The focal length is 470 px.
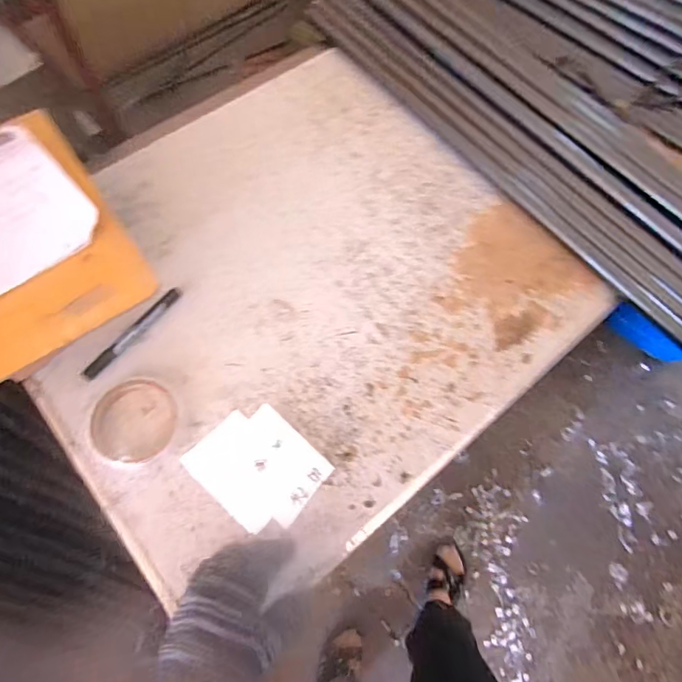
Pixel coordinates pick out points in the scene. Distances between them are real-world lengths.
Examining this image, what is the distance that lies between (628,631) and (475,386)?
104.4cm

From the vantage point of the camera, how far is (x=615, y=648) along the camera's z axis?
1.142 m

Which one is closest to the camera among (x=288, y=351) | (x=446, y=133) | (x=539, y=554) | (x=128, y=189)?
(x=288, y=351)

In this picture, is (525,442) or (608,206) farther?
(525,442)

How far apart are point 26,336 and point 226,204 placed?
301mm

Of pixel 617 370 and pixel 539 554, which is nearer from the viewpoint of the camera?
pixel 539 554

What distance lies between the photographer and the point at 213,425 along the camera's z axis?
0.513 metres

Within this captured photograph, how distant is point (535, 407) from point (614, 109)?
0.850m

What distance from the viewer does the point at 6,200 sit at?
472 mm

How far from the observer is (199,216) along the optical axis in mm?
619

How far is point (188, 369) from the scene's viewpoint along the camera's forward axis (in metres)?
0.533

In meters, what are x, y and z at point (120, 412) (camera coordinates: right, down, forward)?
(-0.236, 0.077, 0.507)

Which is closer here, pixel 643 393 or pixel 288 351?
pixel 288 351

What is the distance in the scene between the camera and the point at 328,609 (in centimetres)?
114.9

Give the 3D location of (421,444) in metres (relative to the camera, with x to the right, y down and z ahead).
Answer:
(0.087, 0.113, 0.515)

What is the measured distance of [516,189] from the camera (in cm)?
65.6

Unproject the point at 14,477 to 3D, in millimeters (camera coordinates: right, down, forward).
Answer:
(-486, 203, 704)

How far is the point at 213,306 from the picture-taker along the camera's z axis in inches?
22.29

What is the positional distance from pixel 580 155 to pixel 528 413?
84.7 cm

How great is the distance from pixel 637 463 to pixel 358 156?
3.859ft

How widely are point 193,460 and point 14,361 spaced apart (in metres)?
0.188

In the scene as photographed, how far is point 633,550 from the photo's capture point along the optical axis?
48.35 inches

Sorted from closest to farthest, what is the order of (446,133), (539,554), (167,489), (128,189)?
(167,489), (128,189), (446,133), (539,554)
